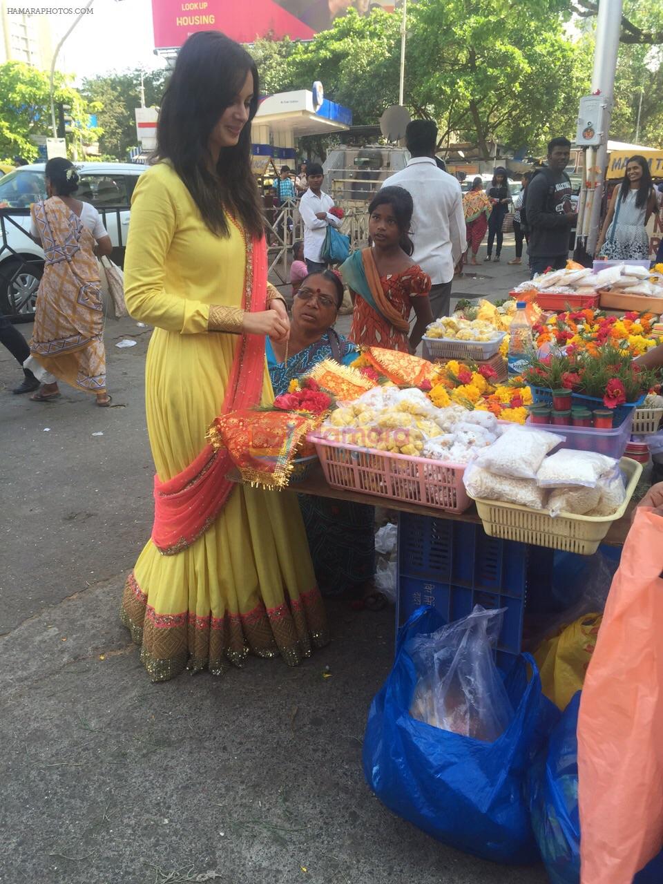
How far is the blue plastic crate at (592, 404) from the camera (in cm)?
198.3
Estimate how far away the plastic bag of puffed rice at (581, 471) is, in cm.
172.7
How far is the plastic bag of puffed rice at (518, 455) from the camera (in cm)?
178.4
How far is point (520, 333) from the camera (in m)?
3.27
